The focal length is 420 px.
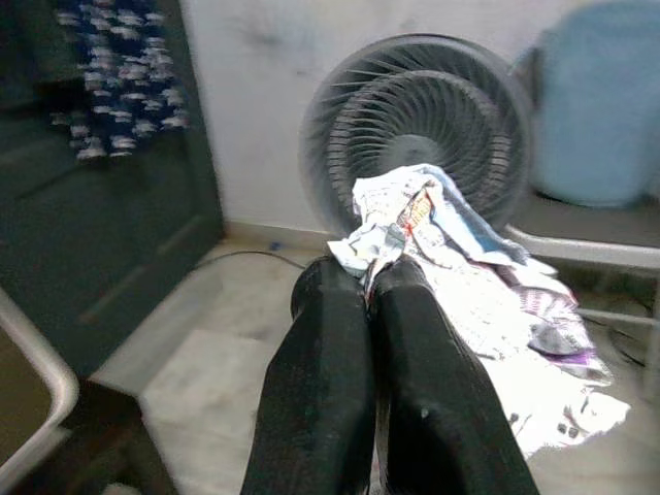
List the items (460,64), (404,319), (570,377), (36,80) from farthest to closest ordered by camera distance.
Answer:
(36,80) → (460,64) → (570,377) → (404,319)

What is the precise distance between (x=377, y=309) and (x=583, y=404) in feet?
0.216

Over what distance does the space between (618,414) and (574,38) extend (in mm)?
1072

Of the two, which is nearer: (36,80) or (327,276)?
(327,276)

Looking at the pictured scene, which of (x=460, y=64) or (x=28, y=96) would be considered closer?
(x=460, y=64)

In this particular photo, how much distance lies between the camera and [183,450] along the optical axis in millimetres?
885

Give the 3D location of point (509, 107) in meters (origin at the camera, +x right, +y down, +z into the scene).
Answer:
(0.187, -0.141, 0.434)

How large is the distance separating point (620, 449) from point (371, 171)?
825mm

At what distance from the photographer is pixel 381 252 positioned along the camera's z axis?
0.087 m

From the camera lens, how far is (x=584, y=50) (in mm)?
920

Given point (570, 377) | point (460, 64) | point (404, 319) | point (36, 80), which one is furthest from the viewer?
point (36, 80)

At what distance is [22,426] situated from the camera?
0.366m

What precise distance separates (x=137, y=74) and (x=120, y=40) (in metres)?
0.078

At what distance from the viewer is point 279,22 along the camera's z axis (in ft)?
3.788

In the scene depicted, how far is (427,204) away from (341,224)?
0.391 metres

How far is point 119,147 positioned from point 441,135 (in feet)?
2.424

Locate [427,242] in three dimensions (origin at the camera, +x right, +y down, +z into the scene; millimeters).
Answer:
(26, 0, 111)

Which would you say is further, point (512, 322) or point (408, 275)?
point (512, 322)

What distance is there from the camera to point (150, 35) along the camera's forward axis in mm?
1009

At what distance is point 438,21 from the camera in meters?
1.041

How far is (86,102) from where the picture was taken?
0.882 m

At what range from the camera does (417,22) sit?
105.6cm

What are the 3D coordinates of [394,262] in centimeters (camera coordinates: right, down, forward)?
(1.3, 0.4, 8.5)
